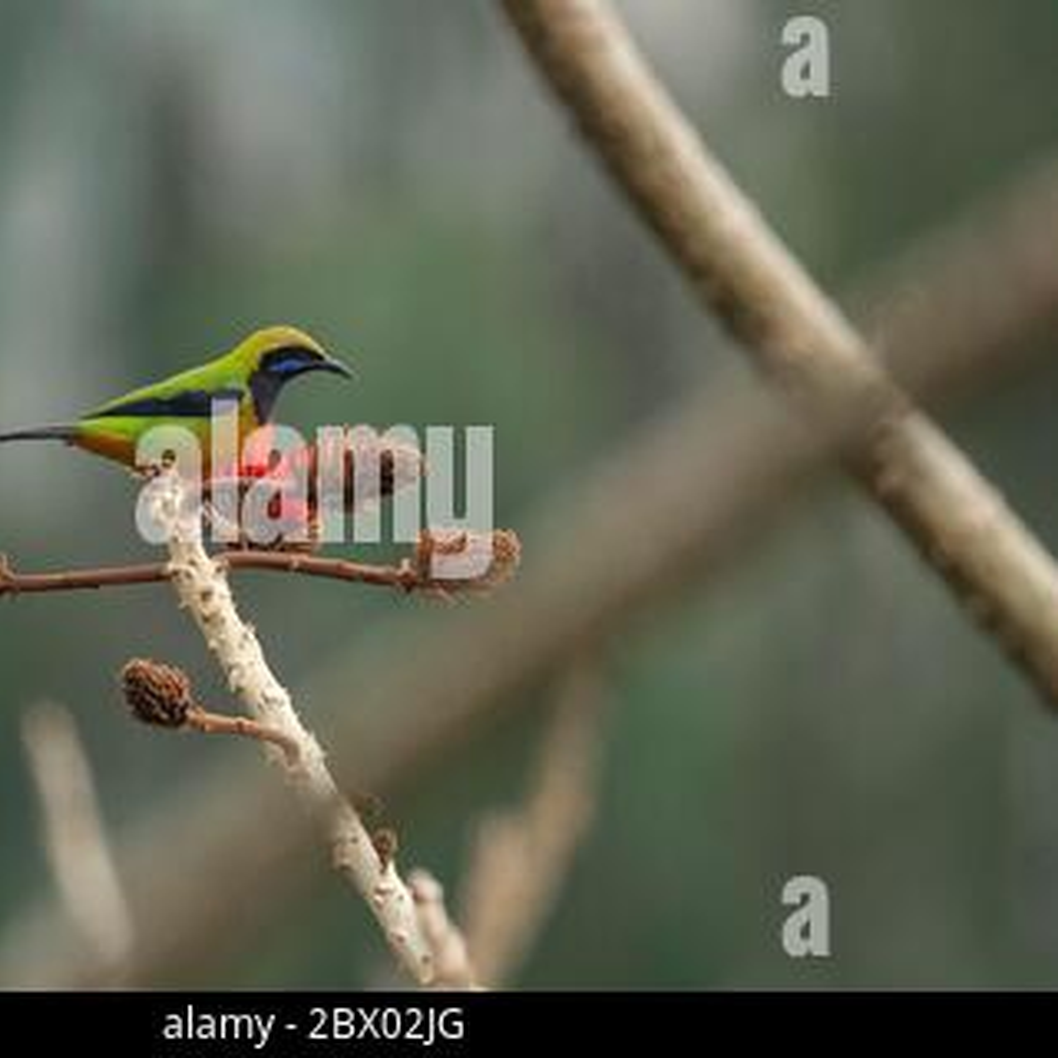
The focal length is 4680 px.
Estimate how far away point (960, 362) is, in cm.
141.8
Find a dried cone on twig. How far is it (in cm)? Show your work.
Pixel: (464, 560)
Opposite edges: (414, 563), (517, 557)
Apparent size = √((517 − 414)² + (563 − 557)²) = 103 px
Real size ≈ 4.7 cm
Distance from the camera = focal length × real size ÷ apparent size = 4680 × 4.7 ÷ 103 = 213.6 cm
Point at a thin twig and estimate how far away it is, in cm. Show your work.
Pixel: (285, 719)
Opposite edges: (147, 487), (424, 983)
Apparent size = √((424 − 147)² + (983 − 487)²) = 568 px
Real size ≈ 25.0 cm
Distance from the camera = focal length × real size ÷ apparent size = 4680 × 25.0 ÷ 568 = 206.0 cm
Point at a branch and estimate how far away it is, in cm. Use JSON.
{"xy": [1, 580], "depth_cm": 204.2}
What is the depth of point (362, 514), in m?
2.066
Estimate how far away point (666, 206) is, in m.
1.581
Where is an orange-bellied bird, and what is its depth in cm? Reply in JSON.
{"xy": [196, 398], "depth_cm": 249.4}
